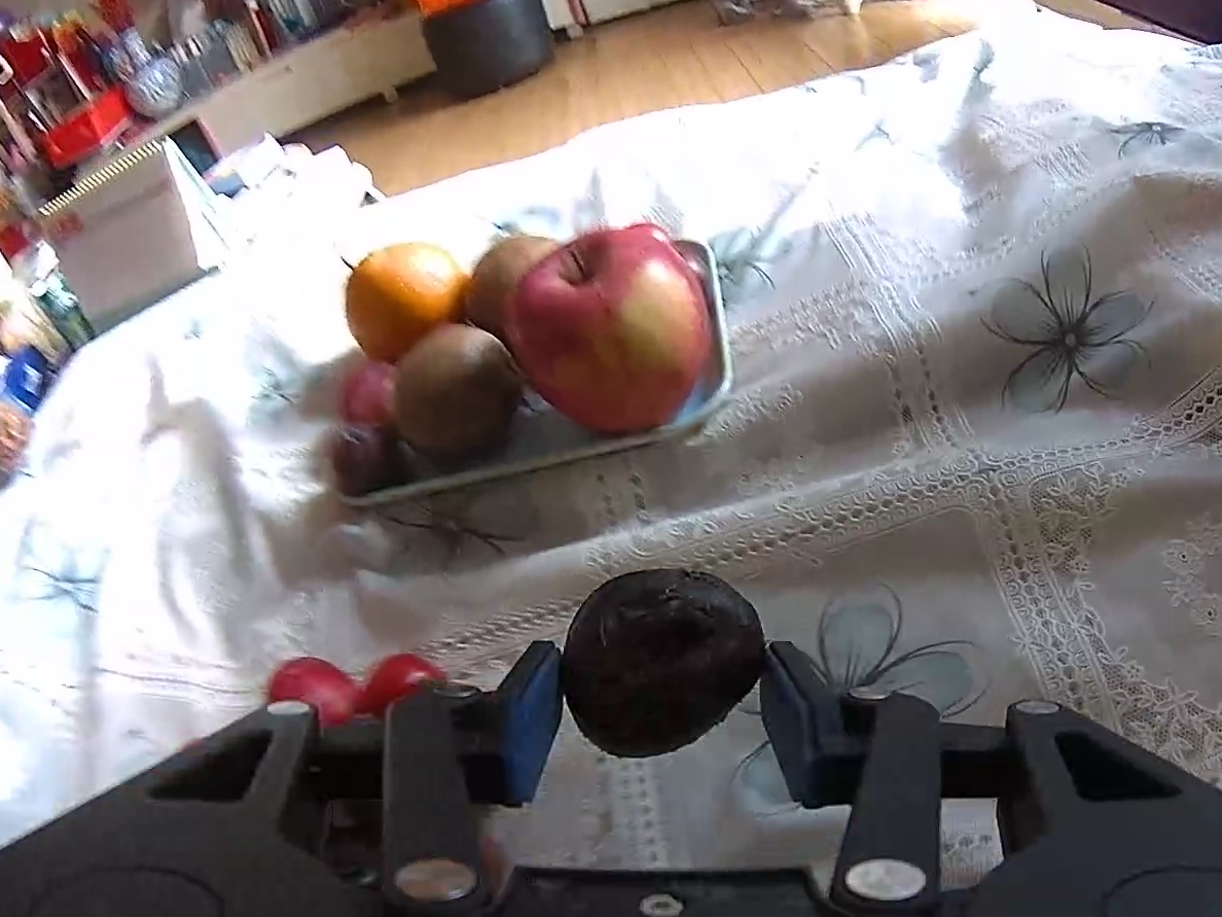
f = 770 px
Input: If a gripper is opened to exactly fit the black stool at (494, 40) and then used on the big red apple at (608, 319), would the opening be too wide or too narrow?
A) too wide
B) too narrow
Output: A
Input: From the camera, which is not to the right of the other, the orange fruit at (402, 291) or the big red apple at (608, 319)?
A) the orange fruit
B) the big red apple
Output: A
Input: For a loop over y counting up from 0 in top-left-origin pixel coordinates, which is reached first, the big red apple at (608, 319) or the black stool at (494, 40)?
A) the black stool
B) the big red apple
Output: A
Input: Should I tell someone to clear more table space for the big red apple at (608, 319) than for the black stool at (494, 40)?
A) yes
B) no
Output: B
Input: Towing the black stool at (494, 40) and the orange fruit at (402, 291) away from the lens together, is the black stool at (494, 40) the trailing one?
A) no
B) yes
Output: A
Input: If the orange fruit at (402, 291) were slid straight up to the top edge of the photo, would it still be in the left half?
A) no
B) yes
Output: B
